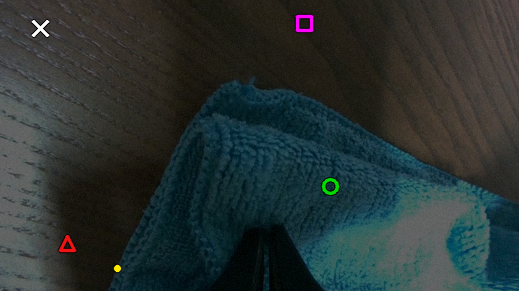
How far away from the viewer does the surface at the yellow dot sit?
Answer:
The surface at the yellow dot is at a depth of 7.9 cm.
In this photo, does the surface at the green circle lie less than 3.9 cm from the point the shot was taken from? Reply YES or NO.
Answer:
NO
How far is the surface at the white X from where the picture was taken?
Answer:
Measured from the camera, the surface at the white X is 6.0 cm away.
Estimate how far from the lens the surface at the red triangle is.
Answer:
The distance from the camera to the surface at the red triangle is 7.4 cm.
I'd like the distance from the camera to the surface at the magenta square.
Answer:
The camera sees the surface at the magenta square at a depth of 8.8 cm.
